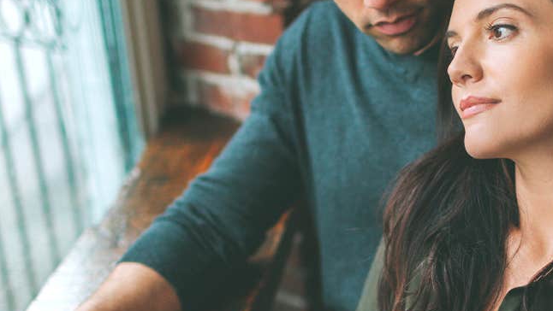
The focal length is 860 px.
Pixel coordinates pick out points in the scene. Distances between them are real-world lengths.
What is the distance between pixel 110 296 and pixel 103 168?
70 centimetres

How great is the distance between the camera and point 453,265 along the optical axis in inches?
45.7

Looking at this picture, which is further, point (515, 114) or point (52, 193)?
point (52, 193)

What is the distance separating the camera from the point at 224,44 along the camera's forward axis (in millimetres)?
1918

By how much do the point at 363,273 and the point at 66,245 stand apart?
780 mm

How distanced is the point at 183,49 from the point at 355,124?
60 cm

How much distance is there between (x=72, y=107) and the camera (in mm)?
1907

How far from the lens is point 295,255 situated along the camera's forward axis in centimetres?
202

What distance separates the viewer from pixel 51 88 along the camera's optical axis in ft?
6.25

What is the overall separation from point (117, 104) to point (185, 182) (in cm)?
28

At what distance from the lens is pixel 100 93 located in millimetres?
1906

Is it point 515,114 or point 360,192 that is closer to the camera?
point 515,114

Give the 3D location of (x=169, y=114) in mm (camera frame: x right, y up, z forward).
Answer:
(-250, 97, 2044)

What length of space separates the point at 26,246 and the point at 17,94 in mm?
354

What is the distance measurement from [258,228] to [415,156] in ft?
1.01

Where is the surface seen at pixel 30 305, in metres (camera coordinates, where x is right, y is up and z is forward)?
(-0.41, -0.25, 1.45)

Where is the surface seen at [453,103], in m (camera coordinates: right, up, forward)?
(0.26, 0.08, 1.24)

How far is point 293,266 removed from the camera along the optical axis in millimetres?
2039

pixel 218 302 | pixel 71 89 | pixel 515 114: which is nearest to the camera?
pixel 515 114

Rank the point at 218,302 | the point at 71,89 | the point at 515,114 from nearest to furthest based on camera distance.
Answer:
1. the point at 515,114
2. the point at 218,302
3. the point at 71,89

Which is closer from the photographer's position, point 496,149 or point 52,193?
point 496,149

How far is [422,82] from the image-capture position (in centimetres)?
145

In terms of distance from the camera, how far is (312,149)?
159 cm
